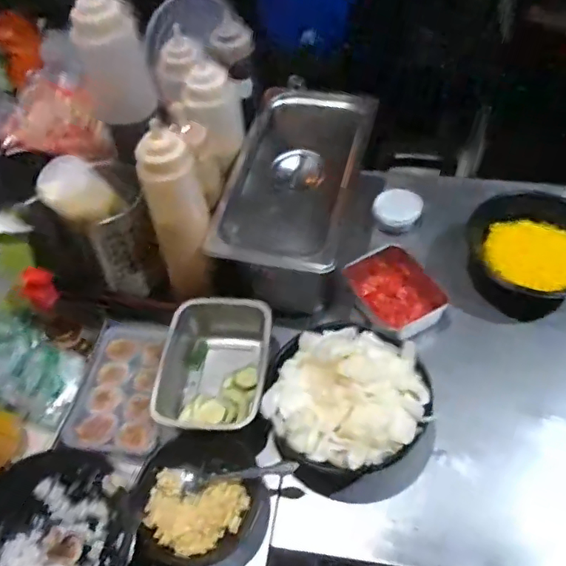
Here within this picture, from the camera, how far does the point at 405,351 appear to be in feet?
2.081

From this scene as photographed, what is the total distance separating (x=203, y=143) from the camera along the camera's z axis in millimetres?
677

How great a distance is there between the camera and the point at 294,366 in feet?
2.097

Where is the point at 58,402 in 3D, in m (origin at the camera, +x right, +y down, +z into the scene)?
(-0.295, 0.158, 0.691)

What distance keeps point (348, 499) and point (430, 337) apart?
263 millimetres

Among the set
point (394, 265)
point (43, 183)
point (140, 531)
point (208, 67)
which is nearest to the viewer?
point (140, 531)

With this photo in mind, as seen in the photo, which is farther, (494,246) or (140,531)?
(494,246)

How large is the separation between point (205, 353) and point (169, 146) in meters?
0.295

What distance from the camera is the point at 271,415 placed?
0.601 metres

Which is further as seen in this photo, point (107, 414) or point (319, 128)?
point (319, 128)

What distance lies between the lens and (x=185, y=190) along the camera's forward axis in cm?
65.0

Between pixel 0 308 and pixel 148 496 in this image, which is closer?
pixel 148 496

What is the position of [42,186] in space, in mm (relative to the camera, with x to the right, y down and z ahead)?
(-279, -111, 623)

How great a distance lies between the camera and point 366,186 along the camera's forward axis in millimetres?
944

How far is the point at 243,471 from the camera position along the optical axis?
23.96 inches

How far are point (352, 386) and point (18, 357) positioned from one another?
1.331 feet

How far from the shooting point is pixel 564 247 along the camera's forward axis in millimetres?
779

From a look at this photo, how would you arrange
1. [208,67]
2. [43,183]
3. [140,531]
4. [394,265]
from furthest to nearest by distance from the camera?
[394,265], [208,67], [43,183], [140,531]

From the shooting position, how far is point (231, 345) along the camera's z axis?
30.40 inches

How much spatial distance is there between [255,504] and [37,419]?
1.025 ft

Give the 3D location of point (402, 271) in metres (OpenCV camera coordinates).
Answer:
(0.178, -0.016, 0.779)

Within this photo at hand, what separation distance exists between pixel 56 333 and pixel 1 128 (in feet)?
1.019

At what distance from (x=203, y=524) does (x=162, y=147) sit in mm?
417
